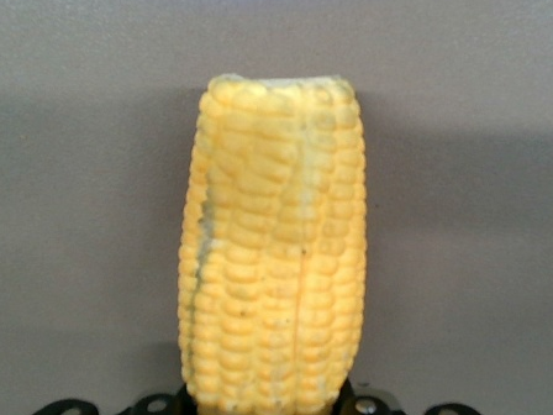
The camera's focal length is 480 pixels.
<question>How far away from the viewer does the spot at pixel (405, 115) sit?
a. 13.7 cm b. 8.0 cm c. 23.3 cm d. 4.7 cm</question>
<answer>a.</answer>
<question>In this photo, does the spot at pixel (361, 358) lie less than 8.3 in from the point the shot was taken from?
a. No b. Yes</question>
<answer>b.</answer>
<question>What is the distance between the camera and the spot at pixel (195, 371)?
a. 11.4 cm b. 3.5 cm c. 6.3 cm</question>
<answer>a.</answer>
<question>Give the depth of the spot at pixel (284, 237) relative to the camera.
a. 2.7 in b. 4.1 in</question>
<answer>b.</answer>
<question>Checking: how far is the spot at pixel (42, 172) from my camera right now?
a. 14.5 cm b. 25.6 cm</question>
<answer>a.</answer>
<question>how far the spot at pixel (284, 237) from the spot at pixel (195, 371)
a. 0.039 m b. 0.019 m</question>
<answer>a.</answer>
